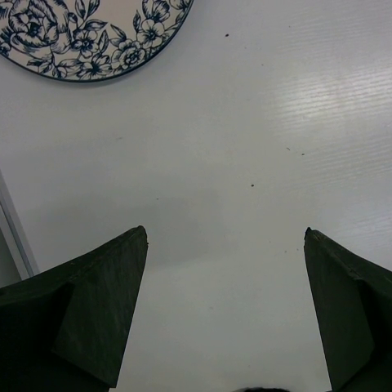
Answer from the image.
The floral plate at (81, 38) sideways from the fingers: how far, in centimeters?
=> 13.4 centimeters to the left, approximately.
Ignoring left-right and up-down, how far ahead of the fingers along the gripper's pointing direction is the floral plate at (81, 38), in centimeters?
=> Still 21.2 centimeters.
